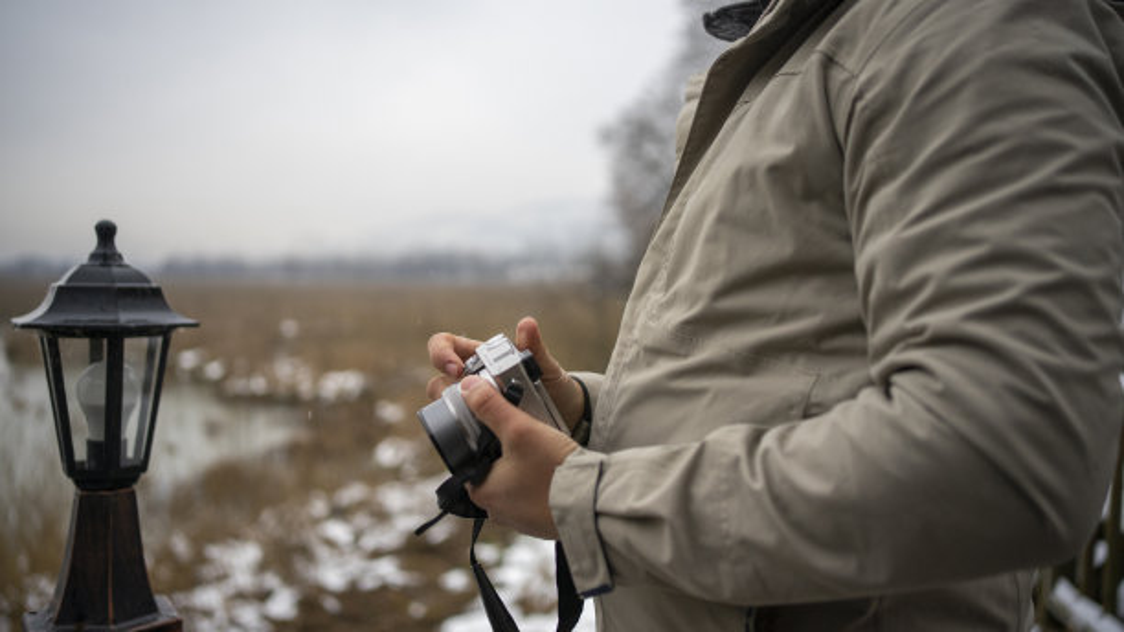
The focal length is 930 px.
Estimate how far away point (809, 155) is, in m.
0.56
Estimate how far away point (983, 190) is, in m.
0.47
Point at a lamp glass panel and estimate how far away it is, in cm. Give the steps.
Position in the image: (85, 397)
Edges: (81, 338), (89, 469)
Span in pixels = sqrt((89 - 81)**2 + (469 - 338)**2) = 131 px
Real span ~ 16.5 cm
Distance from the camera = focal length * real span / span in pixels = 930 * 16.5 / 131 = 117.1 cm
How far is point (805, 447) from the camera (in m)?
0.50
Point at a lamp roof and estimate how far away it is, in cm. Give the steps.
Position in the image: (103, 298)
Edges: (11, 320), (193, 320)
Span in pixels = 193 - 11 = 182 px
Real span ~ 22.5 cm
Distance from the camera = focal length * real span / span in pixels = 930 * 22.5 / 182 = 115.0 cm
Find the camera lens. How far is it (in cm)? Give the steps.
Position in the image: (450, 428)
Edges: (443, 392), (460, 473)
Span in pixels = sqrt((460 - 443)**2 + (473 - 392)**2) = 83 px
Real span ~ 5.6 cm
Distance from the camera = focal length * real span / span in pixels = 930 * 5.6 / 83 = 62.7 cm
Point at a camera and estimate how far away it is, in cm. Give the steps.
Position in the image: (471, 430)
Edges: (443, 460), (531, 357)
Span in pixels = sqrt((531 - 443)**2 + (460 - 357)**2) = 135 px
Real span ~ 9.3 cm
Distance from the camera = focal length * real span / span in pixels = 930 * 9.3 / 135 = 64.1 cm
